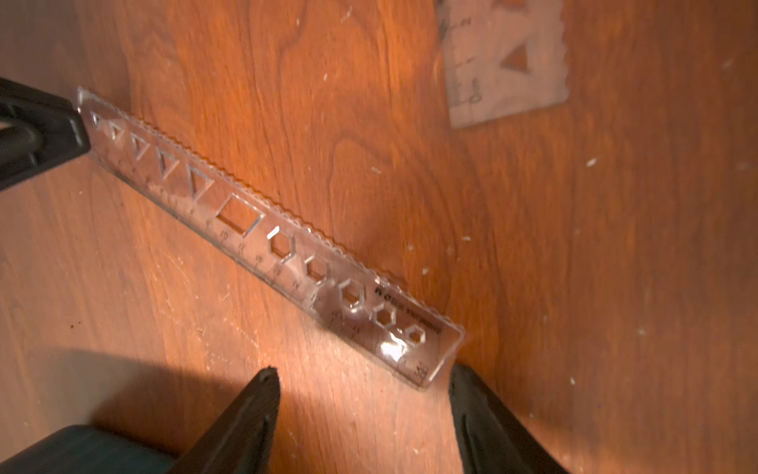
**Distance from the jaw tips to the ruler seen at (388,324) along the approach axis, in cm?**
1.4 centimeters

